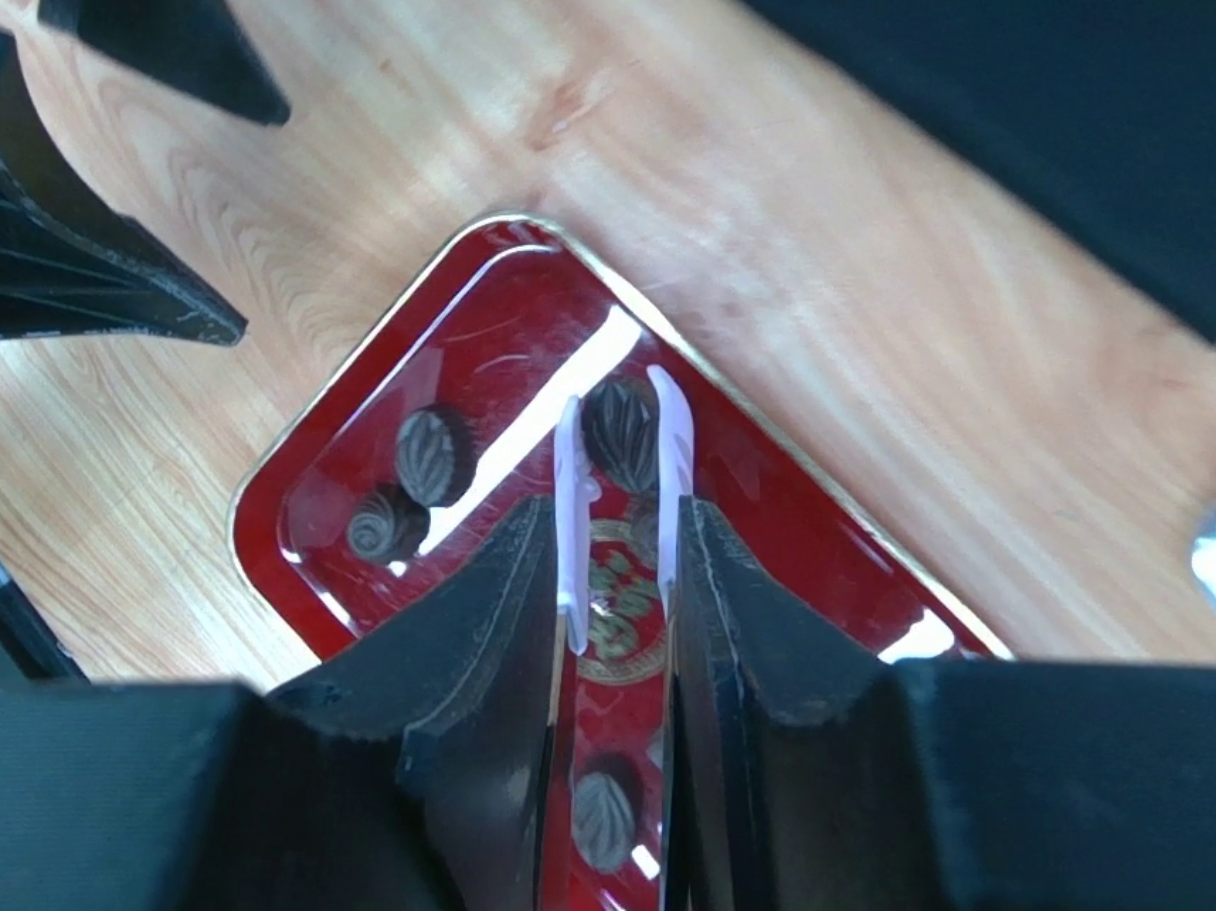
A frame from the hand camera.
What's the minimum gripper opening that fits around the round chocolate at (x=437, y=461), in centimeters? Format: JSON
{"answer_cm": 2.6}

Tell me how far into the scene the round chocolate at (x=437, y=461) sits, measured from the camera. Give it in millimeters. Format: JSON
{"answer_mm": 308}

